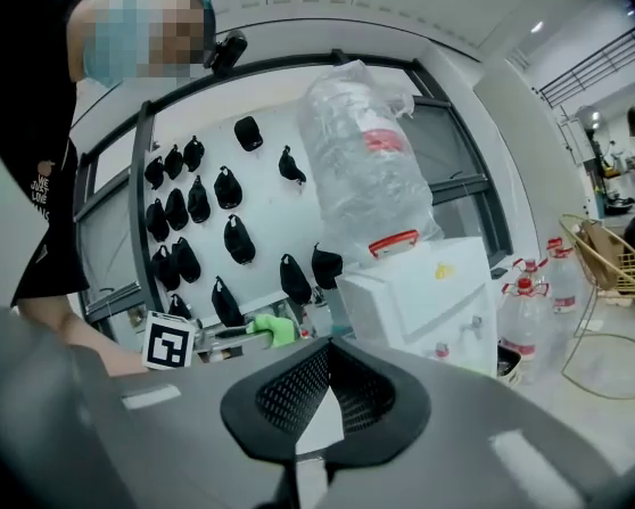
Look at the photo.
I want to know how far the cloth near (273,328) is from the camera. (in cm)
Answer: 27.3 cm
I want to know how far the dispenser near (426,297) is from the camera. (in cm)
Answer: 24.8 cm
I want to know how far the spot at pixel (228,231) is from the camera. (in cm)
Answer: 85.2 cm
I want to know how far the spot at pixel (422,202) is from the camera. (in cm)
Answer: 30.4 cm
I want to know how far the spot at pixel (456,156) is from the camera. (in cm)
Answer: 99.8 cm
I want to know how far the spot at pixel (297,152) is from the camera. (in cm)
Answer: 94.5 cm
More than 10 cm between the camera and the spot at pixel (410,329)?
Answer: yes
How much distance separates the camera from the spot at pixel (254,308)? (in cm)
Answer: 89.1 cm
